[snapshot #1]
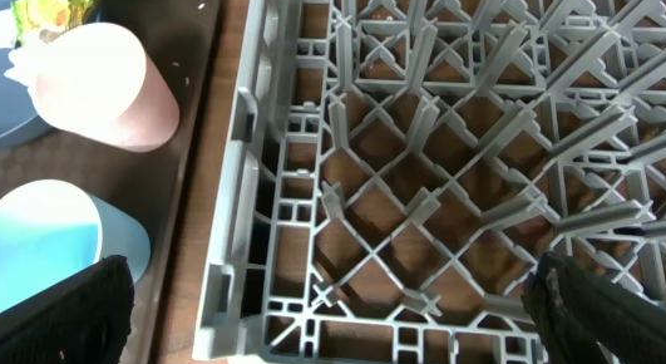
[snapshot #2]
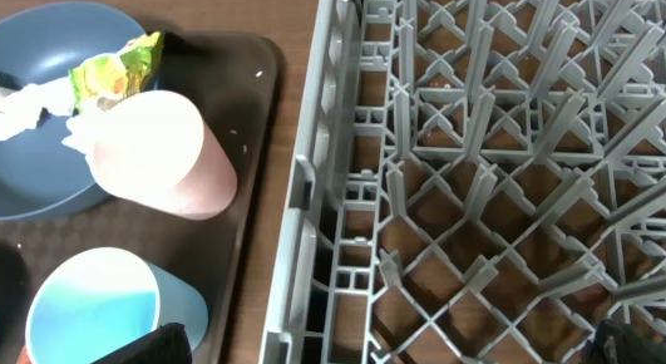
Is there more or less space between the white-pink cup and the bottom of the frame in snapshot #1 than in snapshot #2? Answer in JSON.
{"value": "more"}
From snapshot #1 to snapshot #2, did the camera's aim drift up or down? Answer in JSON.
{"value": "up"}
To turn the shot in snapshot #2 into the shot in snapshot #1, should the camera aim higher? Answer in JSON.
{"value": "no"}
